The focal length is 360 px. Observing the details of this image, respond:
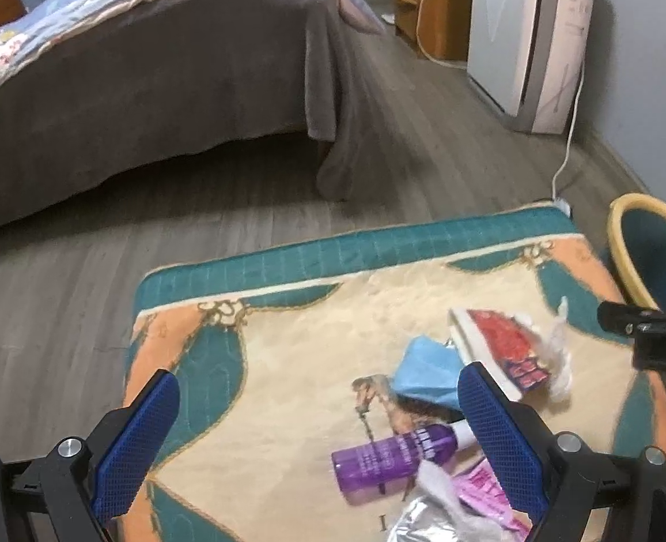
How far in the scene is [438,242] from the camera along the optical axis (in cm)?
35.4

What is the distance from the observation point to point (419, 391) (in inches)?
10.03

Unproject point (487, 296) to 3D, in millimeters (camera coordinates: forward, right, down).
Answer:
(323, 151, 24)

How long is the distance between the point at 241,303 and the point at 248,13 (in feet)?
1.747

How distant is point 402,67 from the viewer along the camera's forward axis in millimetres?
1295

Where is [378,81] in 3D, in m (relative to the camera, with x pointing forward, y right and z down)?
(1.194, 0.175, -0.711)

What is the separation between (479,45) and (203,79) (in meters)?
0.958

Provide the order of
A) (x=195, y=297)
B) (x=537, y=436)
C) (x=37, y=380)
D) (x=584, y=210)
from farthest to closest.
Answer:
1. (x=584, y=210)
2. (x=37, y=380)
3. (x=195, y=297)
4. (x=537, y=436)

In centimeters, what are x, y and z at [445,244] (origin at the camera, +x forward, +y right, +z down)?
(35.3, 11.5, -2.8)

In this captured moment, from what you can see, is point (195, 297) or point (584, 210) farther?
point (584, 210)

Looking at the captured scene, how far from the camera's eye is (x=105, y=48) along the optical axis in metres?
0.507

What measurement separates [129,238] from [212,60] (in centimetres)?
45.2

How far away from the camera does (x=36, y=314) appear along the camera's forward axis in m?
0.624

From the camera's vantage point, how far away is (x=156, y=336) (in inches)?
12.10

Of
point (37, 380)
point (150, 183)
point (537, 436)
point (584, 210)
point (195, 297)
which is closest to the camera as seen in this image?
point (537, 436)

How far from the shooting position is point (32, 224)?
82.5 centimetres

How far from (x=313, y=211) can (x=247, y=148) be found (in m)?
0.338

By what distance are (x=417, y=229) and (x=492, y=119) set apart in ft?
2.898

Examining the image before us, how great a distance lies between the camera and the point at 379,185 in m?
0.799

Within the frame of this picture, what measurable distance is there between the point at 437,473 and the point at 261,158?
2.815 feet

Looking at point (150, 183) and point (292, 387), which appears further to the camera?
point (150, 183)

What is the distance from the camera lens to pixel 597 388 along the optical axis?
0.247 meters

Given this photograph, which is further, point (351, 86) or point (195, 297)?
point (351, 86)
